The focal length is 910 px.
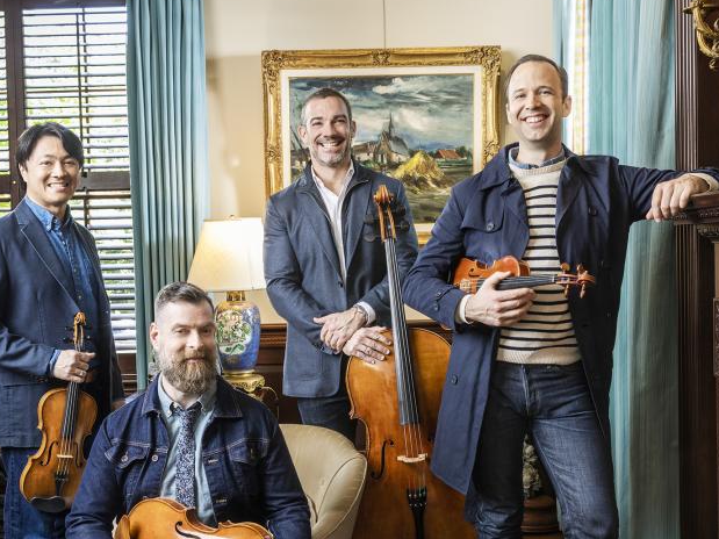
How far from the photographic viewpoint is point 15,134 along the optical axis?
438 cm

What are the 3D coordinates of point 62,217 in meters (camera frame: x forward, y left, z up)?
(2.53, 0.83, 0.14)

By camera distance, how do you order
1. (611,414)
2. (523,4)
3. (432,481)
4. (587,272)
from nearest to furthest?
1. (587,272)
2. (432,481)
3. (611,414)
4. (523,4)

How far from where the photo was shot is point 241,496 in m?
2.02

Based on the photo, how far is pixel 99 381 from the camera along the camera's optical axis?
253cm

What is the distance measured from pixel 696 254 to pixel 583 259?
50 centimetres

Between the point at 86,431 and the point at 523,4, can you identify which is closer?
the point at 86,431

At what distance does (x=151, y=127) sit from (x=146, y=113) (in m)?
0.07

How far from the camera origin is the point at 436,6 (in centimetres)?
430

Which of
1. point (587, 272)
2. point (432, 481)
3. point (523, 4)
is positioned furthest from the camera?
point (523, 4)

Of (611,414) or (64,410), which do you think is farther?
(611,414)

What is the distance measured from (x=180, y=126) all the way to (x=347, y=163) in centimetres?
168

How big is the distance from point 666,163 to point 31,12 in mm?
3119

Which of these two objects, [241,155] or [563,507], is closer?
[563,507]

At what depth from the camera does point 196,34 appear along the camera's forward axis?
13.9 ft

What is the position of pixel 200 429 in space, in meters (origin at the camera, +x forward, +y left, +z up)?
(2.05, 0.36, -0.36)

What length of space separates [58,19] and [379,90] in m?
1.58

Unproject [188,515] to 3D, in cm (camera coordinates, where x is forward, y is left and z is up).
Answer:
(190, 36, -52)

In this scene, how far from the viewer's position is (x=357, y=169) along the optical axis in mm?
2783

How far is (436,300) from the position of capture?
2284 mm

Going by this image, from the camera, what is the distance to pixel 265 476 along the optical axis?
2.05 meters

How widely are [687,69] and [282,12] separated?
2266 mm

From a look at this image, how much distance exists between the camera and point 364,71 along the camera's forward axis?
4274 mm
